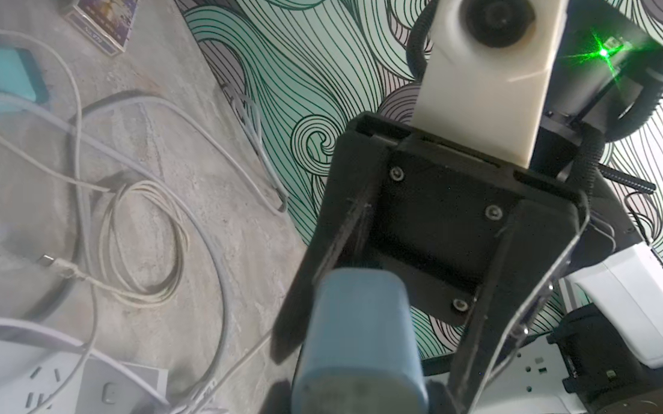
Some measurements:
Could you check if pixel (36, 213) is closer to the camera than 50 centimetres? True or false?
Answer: True
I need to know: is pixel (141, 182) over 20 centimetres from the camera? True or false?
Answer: True
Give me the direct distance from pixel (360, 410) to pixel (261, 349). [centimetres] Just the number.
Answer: 47.0
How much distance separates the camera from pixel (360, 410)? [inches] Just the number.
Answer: 3.4
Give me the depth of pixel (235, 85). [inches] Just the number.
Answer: 26.9
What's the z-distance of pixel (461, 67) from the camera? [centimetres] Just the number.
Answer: 13.5
